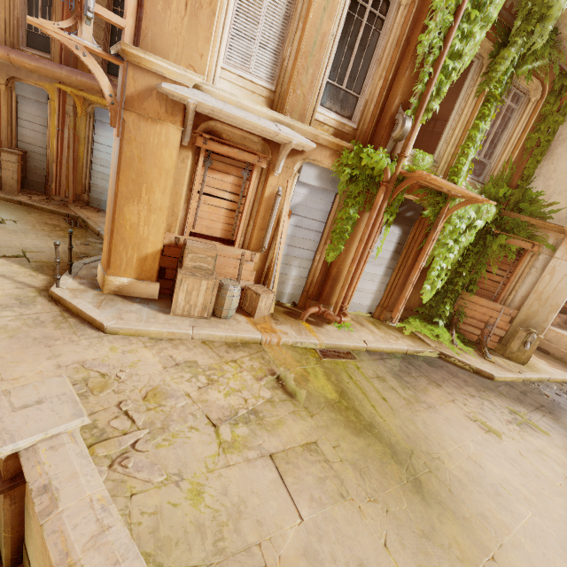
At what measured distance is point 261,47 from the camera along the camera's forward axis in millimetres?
5977

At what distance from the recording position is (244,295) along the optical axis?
715 centimetres

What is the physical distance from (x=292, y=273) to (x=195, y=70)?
5.03 meters

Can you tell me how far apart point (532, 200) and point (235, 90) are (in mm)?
9621

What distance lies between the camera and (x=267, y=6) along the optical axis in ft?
18.3

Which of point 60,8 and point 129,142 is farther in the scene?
point 60,8

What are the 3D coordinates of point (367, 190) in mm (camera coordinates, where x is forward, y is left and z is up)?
(7277, -2149, 2377)

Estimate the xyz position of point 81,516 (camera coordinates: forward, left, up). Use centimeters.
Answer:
(172, 123, -141)

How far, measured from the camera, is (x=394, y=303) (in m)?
9.55

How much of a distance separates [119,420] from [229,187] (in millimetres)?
5017

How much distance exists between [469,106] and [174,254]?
28.8 ft

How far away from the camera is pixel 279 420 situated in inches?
175

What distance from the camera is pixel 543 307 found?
9.35 metres

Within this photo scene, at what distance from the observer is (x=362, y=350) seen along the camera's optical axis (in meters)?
7.49

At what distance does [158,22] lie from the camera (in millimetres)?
4816

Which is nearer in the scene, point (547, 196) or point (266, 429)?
point (266, 429)

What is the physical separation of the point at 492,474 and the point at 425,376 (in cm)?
262

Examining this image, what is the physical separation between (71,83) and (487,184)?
14.5 metres

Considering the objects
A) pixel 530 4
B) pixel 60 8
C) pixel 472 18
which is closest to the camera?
pixel 472 18

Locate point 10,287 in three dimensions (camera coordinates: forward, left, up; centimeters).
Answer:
(557, 537, -8)

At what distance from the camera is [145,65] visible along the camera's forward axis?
15.9 ft

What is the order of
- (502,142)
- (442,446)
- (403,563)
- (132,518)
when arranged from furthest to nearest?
1. (502,142)
2. (442,446)
3. (403,563)
4. (132,518)

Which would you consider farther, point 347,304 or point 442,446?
point 347,304
